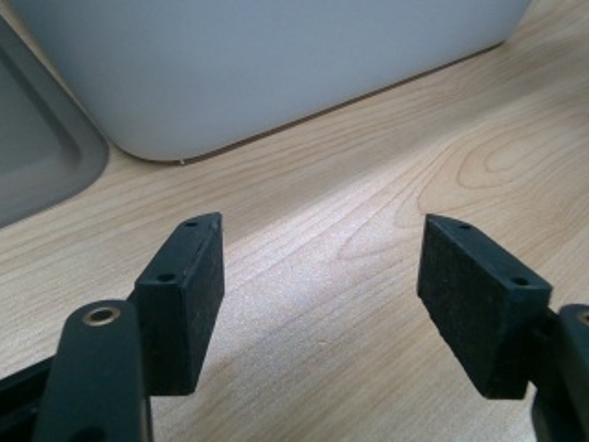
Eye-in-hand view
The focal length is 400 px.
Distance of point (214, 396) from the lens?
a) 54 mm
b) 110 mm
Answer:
b
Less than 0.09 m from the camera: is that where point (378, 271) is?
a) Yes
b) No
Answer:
b
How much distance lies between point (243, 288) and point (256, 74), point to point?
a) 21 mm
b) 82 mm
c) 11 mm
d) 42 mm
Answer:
b
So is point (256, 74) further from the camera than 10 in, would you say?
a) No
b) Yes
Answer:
a
